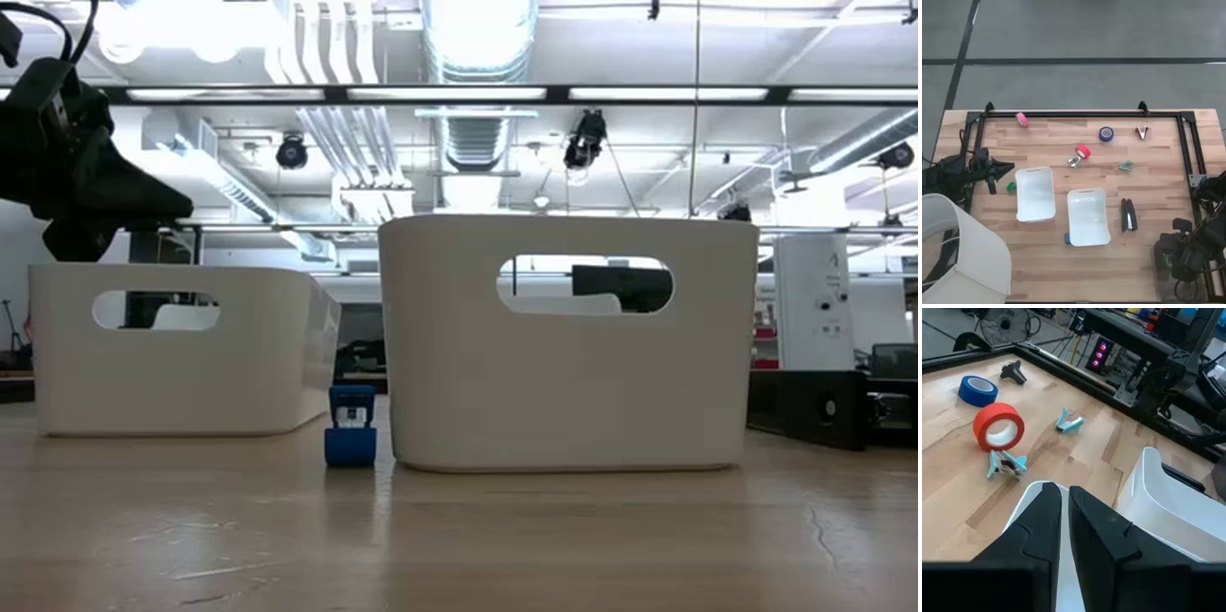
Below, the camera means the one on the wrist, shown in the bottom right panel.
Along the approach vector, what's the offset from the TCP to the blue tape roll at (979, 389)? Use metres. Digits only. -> 0.38
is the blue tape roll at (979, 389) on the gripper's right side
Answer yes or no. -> No.
